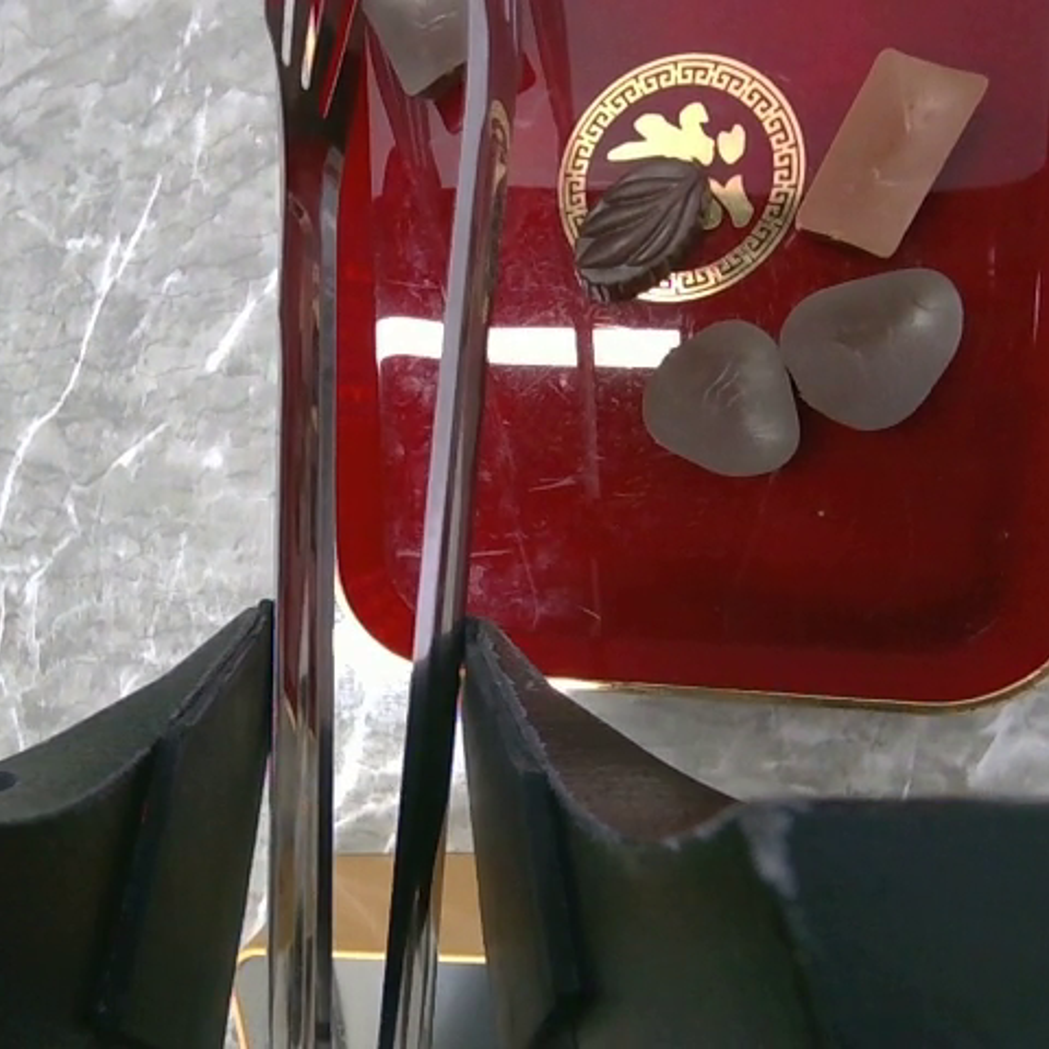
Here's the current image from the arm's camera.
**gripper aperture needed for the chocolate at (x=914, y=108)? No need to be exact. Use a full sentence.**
In reality, the chocolate at (x=914, y=108) is 2cm wide.

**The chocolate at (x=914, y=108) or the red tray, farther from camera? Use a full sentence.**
Comparing the red tray and the chocolate at (x=914, y=108), the more distant object is the red tray.

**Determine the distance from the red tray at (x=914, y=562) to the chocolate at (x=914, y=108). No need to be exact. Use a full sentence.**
The distance separating the red tray at (x=914, y=562) and the chocolate at (x=914, y=108) is roughly 10cm.

